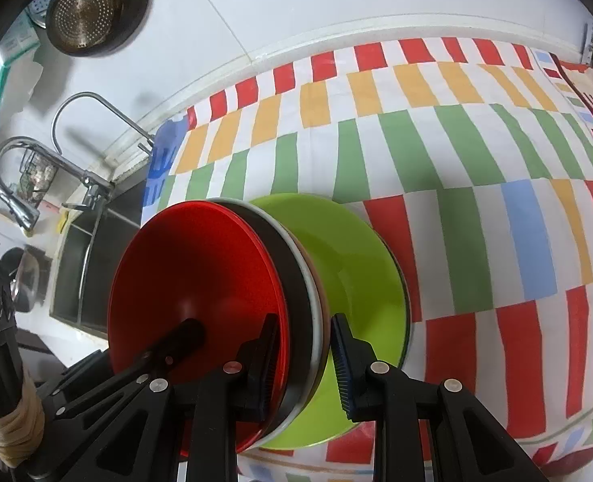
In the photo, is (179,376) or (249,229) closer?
(249,229)

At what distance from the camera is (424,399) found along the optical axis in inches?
2.35

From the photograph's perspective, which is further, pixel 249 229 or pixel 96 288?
pixel 96 288

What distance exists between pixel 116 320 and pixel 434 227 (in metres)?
0.235

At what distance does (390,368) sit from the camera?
0.240 ft

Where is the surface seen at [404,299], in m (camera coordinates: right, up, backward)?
(0.069, -0.037, -0.146)

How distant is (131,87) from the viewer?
33.5 cm

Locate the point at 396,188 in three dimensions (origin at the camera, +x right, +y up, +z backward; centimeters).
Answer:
(8.6, 4.7, -20.0)

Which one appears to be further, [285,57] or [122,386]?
[285,57]

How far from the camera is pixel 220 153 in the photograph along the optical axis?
31.4 centimetres

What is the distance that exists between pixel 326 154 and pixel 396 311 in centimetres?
16.8

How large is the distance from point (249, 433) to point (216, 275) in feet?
0.313

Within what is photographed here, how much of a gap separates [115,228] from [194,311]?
1.888ft

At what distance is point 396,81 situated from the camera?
0.248 meters

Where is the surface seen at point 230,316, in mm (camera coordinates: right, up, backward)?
(-42, -48, -149)

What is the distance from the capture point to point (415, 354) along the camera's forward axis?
148 millimetres

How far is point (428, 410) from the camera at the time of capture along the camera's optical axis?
5.8 cm

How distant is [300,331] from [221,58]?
435 millimetres

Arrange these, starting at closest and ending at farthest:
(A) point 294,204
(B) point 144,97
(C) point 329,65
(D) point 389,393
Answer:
(D) point 389,393 → (A) point 294,204 → (C) point 329,65 → (B) point 144,97

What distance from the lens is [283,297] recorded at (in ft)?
0.287

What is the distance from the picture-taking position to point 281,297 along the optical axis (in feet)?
0.284

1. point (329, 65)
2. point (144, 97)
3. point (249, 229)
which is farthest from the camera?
point (144, 97)

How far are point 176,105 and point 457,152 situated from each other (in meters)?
0.472
